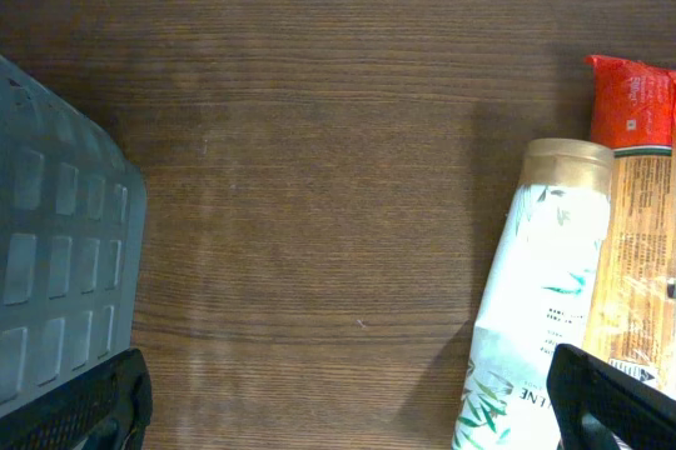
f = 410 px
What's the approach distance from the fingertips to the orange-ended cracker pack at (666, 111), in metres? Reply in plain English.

Along the gripper's pointing direction, the orange-ended cracker pack at (666, 111) lies ahead of the fingertips by 0.164m.

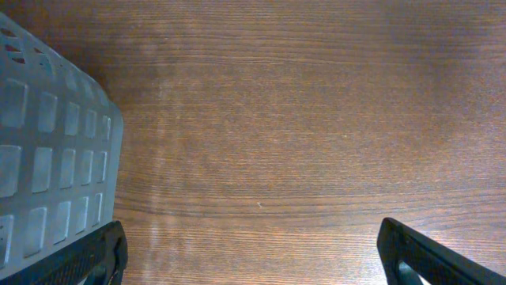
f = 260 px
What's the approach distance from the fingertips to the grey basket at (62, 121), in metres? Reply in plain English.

Along the gripper's pointing direction, the grey basket at (62, 121) lies ahead of the fingertips by 0.088m.

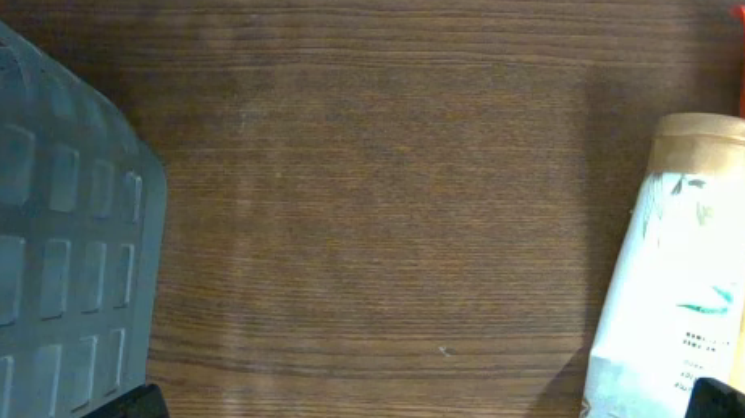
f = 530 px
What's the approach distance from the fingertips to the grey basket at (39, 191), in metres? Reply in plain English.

Along the gripper's pointing direction, the grey basket at (39, 191) lies ahead of the fingertips by 0.086m.

